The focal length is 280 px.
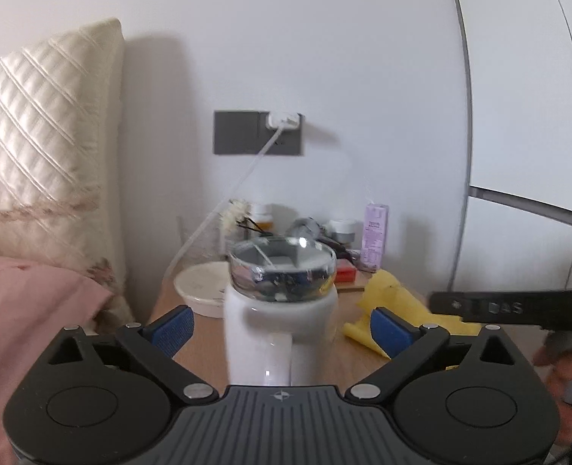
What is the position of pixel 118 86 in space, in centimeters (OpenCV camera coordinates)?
(-31.5, -28.1, 41.9)

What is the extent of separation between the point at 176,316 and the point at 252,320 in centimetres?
6.8

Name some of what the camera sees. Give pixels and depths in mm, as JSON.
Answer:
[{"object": "upright white container", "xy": [278, 328], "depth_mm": 170}]

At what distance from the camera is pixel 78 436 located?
1.33 inches

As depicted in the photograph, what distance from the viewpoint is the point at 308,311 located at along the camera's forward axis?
0.571 ft

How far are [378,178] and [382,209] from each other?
0.505ft

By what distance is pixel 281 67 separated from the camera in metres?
0.501

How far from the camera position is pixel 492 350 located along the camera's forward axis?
2.83 inches

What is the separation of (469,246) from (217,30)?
0.786m

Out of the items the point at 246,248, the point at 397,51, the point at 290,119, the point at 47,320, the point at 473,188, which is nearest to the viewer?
the point at 246,248

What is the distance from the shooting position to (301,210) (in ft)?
1.916

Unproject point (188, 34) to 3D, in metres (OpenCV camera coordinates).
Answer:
(-0.192, -0.398, 0.443)

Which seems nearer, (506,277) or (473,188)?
(506,277)

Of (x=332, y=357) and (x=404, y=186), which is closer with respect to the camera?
(x=332, y=357)

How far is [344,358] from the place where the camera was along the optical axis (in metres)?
0.271

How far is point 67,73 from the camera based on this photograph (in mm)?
304

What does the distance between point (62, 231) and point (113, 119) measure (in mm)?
219

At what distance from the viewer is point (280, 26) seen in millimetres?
475
